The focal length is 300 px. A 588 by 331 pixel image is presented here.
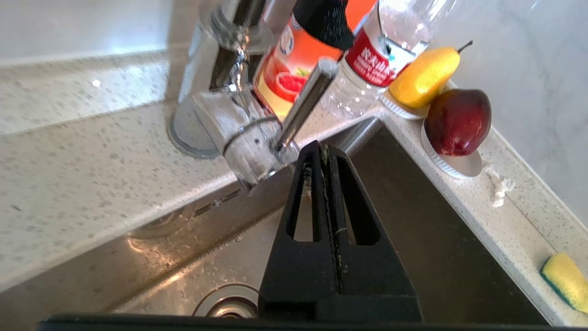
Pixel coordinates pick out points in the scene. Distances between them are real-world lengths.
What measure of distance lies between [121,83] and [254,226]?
0.910ft

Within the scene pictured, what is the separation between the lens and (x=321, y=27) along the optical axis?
0.22 m

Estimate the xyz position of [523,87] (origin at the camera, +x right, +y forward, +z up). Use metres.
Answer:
(0.296, 0.377, 0.103)

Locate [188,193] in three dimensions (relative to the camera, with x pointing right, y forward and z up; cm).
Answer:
(-8.0, 22.1, -2.0)

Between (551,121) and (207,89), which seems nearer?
(207,89)

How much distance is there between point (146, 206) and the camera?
201 mm

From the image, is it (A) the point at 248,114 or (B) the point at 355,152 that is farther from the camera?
(B) the point at 355,152

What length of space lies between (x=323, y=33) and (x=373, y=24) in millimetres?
67

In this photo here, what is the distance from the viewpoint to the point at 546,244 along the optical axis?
1.305ft

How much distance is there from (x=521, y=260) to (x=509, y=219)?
5.7 centimetres

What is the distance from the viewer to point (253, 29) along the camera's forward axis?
0.17m

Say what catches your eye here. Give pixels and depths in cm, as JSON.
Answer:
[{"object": "tap", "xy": [243, 133], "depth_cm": 17.9}, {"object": "yellow pear", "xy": [424, 76], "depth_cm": 37.6}, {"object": "dark red pear", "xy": [457, 122], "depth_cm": 36.0}, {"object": "sink", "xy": [413, 238], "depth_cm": 43.3}]

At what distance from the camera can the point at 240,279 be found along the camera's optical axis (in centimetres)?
38.7

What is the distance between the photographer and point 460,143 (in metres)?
0.36

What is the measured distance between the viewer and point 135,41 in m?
0.21

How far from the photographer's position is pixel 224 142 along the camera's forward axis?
7.22 inches

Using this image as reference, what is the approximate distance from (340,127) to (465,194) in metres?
0.19
